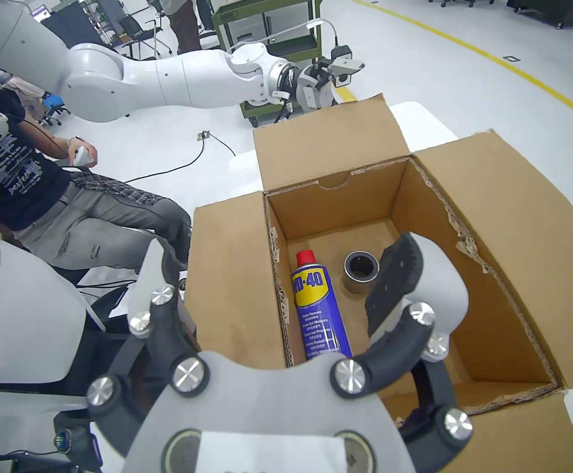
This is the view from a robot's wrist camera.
Need to know if the surface at (287,53) is further from the camera than the blue spray can at pixel (319,313).
Yep

Of the surface at (148,139) and the surface at (167,349), which one is farther from the camera?
surface at (148,139)

Please tell me the depth of the surface at (425,32) as seen from the camera. Give it in millimeters. Leave out the unit.
2164

So how far away from us is the surface at (233,259) in this picture, in millimeters? Leave out the unit.
284

Estimate the distance between the camera and the surface at (338,163). Give it in millimeters. Leave out the unit.
330

How far does the blue spray can at pixel (319,313) sit from the surface at (233,259), in millimeters? Leave out the unit.
149

What's the distance from my viewpoint to the surface at (213,141), in millimeters? Leave out the unit.
1857

